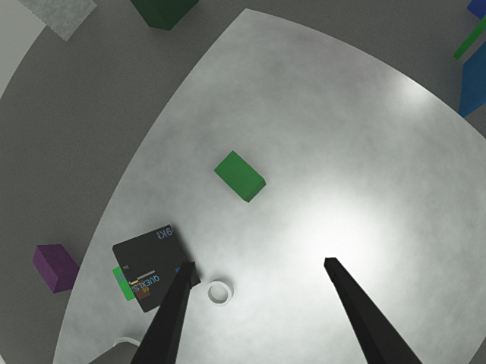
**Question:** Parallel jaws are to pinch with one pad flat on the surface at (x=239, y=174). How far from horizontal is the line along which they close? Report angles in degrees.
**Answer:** About 90°

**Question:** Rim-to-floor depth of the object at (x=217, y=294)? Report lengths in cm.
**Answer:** About 1.3 cm

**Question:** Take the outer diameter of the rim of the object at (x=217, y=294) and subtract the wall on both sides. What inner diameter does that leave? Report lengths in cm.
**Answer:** About 2.7 cm

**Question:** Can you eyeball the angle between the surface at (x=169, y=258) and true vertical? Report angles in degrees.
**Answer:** About 40°

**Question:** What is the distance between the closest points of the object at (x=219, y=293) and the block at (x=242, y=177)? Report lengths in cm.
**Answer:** About 10.6 cm

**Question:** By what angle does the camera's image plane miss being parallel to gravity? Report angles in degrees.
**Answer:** About 77°

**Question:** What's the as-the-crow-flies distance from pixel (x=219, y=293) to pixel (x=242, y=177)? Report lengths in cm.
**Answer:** About 15.6 cm

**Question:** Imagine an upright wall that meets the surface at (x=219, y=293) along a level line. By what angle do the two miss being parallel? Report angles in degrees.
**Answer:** About 90°

